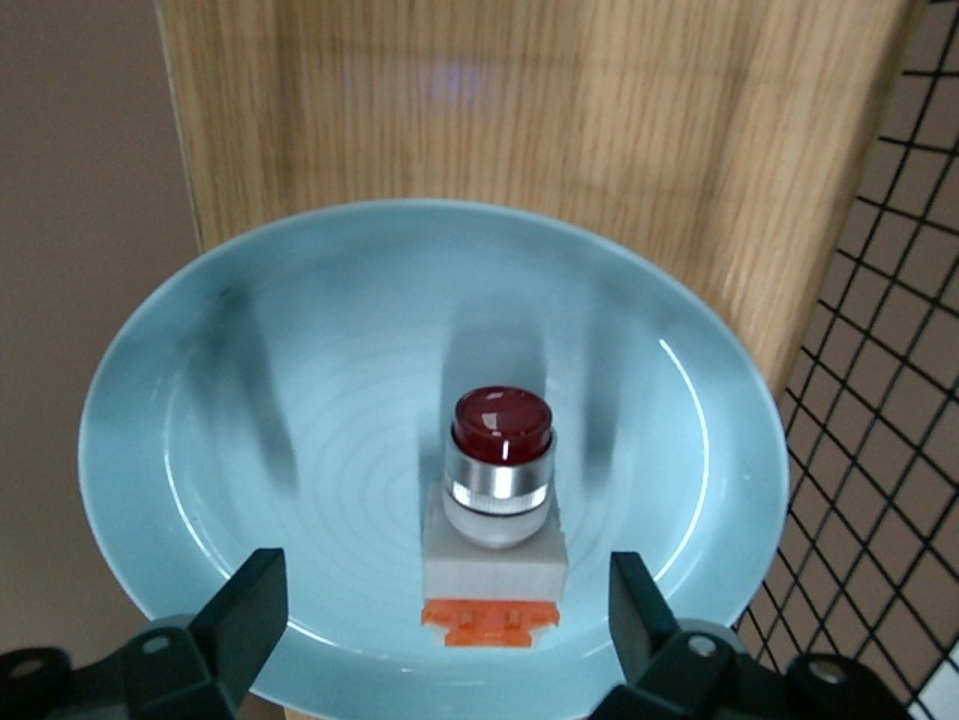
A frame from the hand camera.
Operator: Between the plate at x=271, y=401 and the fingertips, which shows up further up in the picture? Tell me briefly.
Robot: The plate at x=271, y=401 is further up in the picture.
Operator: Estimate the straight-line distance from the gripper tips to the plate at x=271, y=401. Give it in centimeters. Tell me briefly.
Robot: Roughly 7.2 centimetres.
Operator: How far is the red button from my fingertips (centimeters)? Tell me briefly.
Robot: It's 5.6 centimetres.
